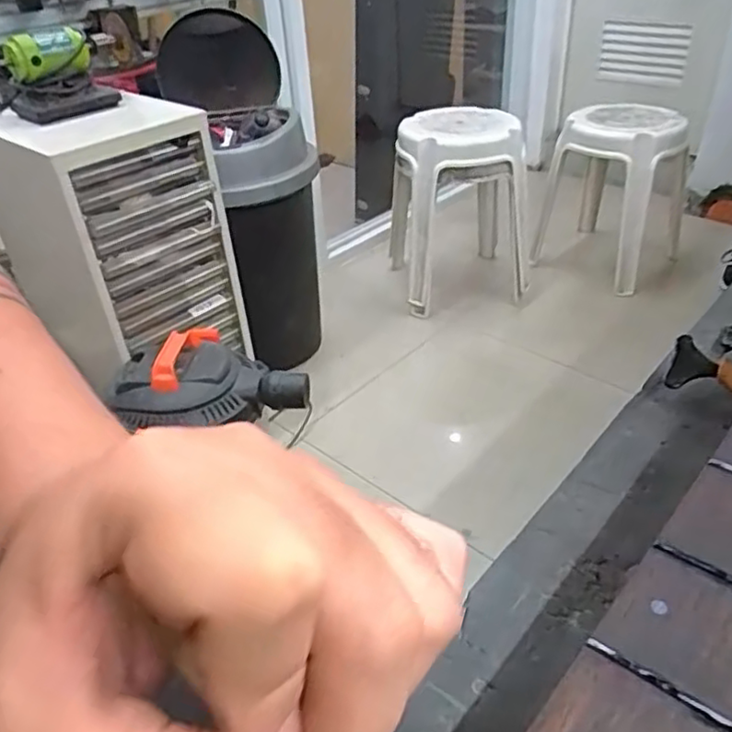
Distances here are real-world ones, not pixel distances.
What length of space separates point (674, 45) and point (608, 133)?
98.9 centimetres

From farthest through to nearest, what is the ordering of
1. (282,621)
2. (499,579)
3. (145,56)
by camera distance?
(145,56) → (499,579) → (282,621)

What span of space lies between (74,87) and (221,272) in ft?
1.34

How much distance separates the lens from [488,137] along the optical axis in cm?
164.8

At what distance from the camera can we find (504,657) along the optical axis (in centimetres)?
22.8

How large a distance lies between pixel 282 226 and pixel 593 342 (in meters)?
0.86

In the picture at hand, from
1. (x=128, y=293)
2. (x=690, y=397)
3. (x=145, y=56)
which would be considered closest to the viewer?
(x=690, y=397)

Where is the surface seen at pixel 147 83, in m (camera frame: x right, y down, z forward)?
(-0.625, -0.810, 1.847)

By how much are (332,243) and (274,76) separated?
27.85 inches

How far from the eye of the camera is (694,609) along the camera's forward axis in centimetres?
18.7

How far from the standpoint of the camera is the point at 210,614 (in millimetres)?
109

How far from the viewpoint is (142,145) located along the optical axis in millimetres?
1065

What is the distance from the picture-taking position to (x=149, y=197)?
1115 millimetres

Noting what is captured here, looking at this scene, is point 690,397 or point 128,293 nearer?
point 690,397

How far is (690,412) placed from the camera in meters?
0.33

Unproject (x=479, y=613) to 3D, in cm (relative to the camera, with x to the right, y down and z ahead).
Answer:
(4.3, 9.4, 24.6)

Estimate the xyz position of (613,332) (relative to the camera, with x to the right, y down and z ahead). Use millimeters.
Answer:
(644, -86, 1677)

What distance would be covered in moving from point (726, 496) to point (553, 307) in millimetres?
1639

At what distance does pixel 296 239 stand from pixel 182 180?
19.89 inches

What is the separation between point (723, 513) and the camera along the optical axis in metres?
0.21

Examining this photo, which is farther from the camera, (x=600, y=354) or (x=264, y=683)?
(x=600, y=354)

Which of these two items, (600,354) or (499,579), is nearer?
(499,579)

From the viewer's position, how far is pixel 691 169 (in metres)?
2.17
